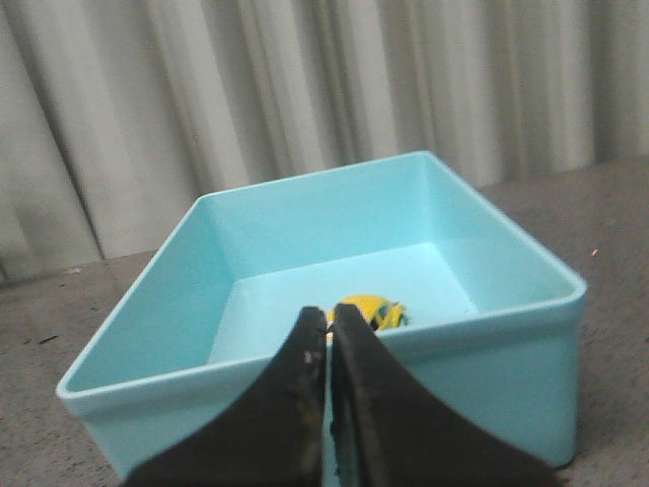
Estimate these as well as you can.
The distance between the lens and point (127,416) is 221 millimeters.
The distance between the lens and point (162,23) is 602 millimeters.
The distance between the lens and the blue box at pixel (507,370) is 223 millimeters.
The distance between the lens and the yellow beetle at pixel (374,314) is 349 millimeters.
